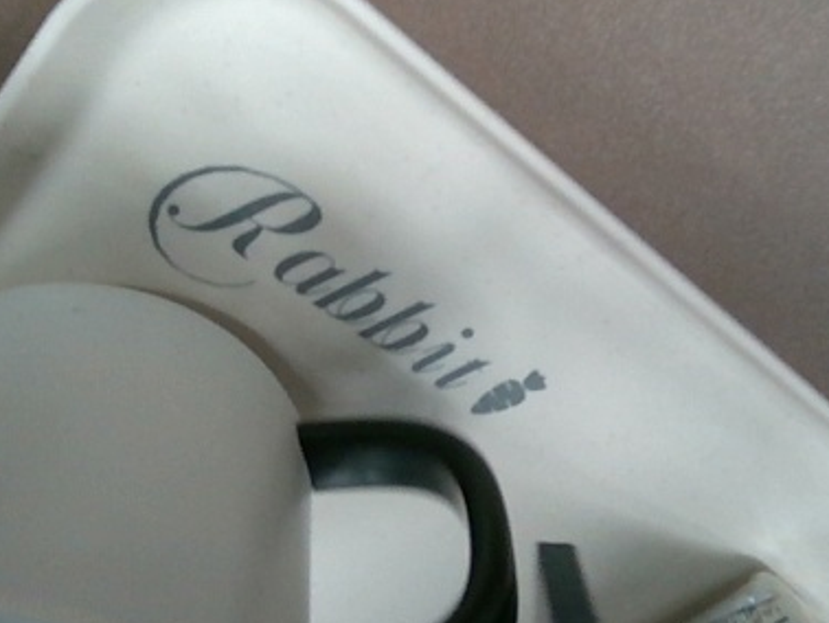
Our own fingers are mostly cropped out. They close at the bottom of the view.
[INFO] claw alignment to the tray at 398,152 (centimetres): right 0 and up 9
